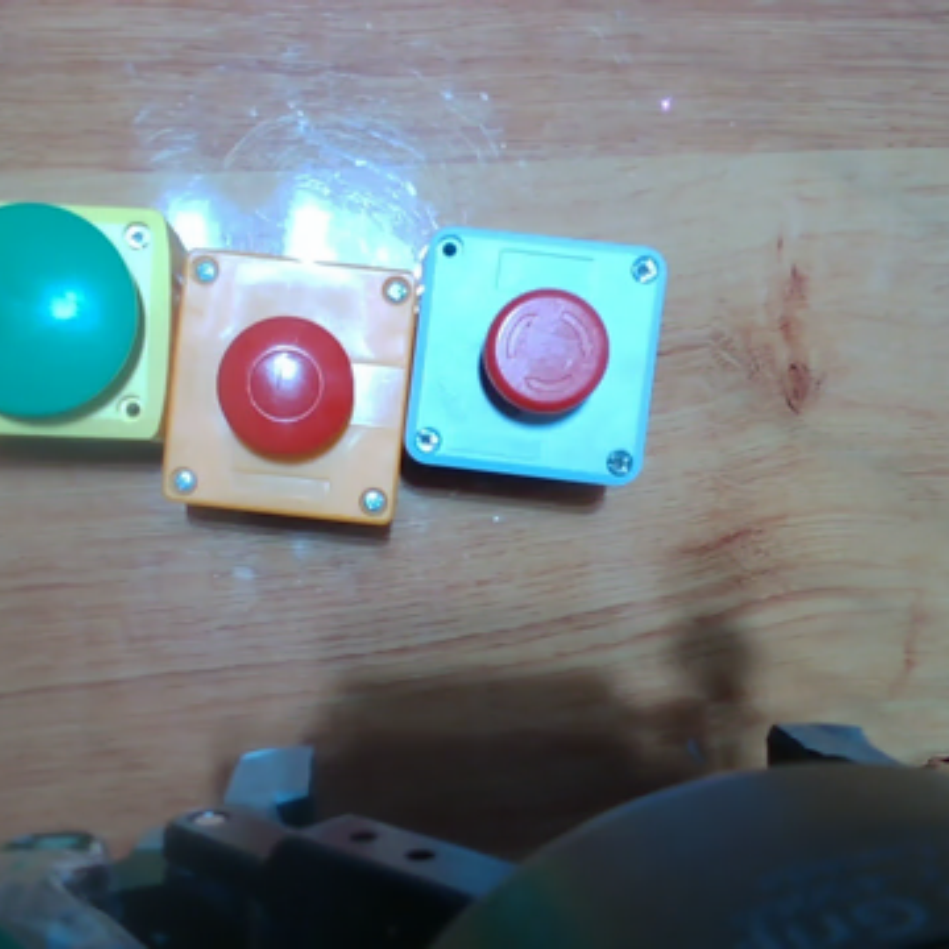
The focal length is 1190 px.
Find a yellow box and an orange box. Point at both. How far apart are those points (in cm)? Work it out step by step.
Yellow box: at (125, 417), depth: about 36.3 cm
Orange box: at (293, 344), depth: about 34.2 cm
Difference in the image plane: about 5.6 cm
Depth difference = 36.3 - 34.2 = 2.1 cm
Straight-line distance = sqrt(difference in the image plane^2 + depth difference^2) = sqrt(5.6^2 + 2.1^2) = 6.0 cm
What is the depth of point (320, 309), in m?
0.364
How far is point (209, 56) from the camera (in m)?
0.426
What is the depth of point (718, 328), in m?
0.428
